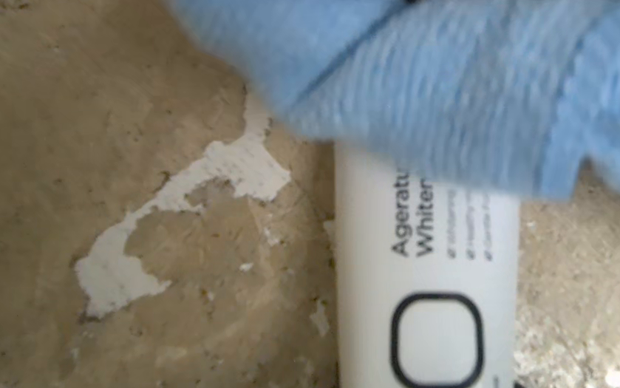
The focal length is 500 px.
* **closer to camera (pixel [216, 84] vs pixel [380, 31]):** Pixel [380, 31]
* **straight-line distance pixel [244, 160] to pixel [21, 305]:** 0.05 m
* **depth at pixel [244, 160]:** 0.12 m
